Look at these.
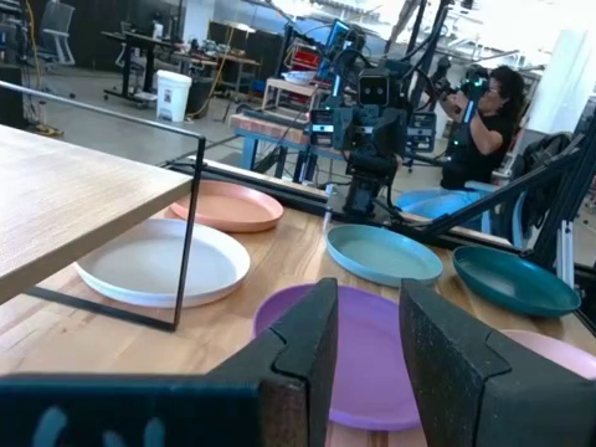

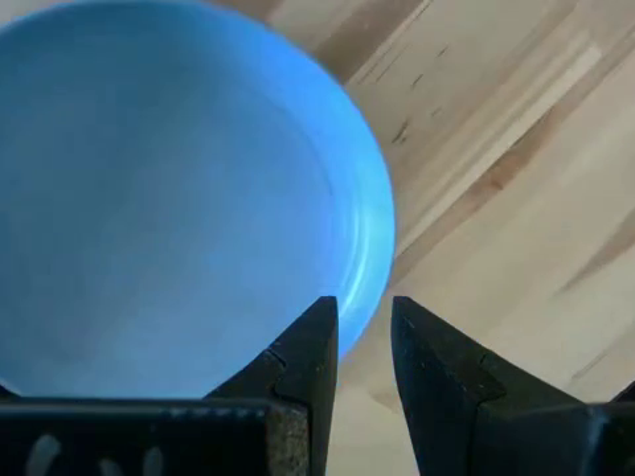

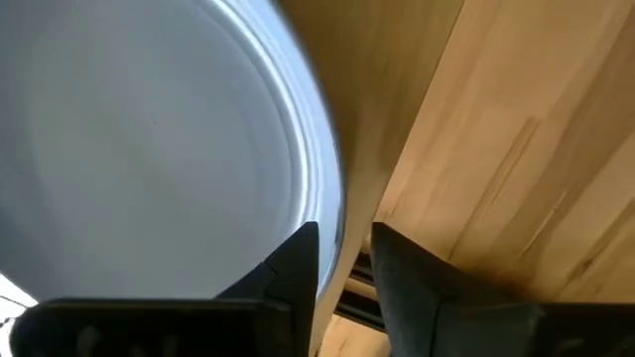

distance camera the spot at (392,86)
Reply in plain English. It's 115 millimeters away.
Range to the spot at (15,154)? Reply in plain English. 153 millimeters or so.
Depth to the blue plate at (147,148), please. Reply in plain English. Roughly 147 millimeters from the viewpoint.
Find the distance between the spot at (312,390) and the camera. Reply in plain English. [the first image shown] It's about 60 millimeters away.
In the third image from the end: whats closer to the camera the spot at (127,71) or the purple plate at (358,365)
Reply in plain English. It's the purple plate at (358,365).
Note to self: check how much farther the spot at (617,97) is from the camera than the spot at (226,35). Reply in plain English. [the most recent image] 104 millimeters more distance.
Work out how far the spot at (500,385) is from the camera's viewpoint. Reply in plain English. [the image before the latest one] The depth is 62 millimeters.
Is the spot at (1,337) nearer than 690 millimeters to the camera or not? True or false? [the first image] True.
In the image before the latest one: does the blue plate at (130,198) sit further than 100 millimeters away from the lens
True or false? True.
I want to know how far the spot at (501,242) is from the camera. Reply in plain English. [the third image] It's roughly 288 millimeters from the lens.
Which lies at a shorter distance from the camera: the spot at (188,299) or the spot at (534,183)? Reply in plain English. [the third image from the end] It's the spot at (188,299).
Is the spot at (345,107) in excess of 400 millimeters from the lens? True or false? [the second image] False.
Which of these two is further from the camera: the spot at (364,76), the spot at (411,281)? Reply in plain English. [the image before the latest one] The spot at (411,281) is the farther one.
